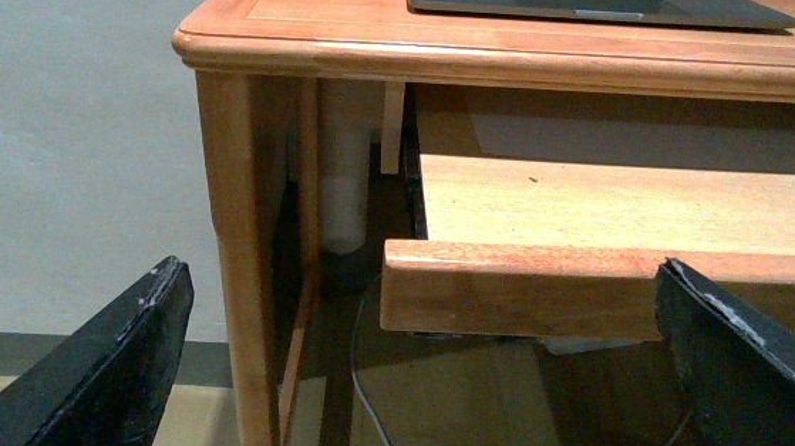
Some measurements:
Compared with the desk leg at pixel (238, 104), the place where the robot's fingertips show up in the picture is lower.
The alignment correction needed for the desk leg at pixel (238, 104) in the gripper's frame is 10.4 centimeters to the left and 9.4 centimeters down.
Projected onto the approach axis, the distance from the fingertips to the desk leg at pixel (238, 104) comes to 28.9 centimeters.
